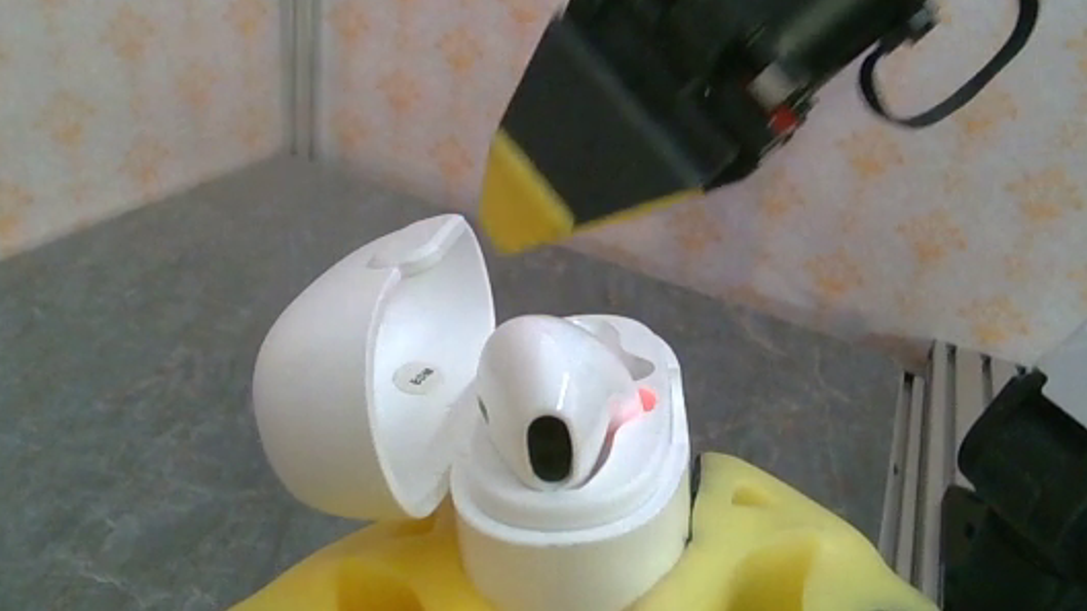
Suppose the image is rotated so its left edge becomes the top edge. Would the white earbud seen at (553,385) be below or above the lid?
Below.
A person stands opposite the camera, facing it. Is 'reach right from the white earbud seen at (553,385)' the right advice for getting the lid?
Yes.
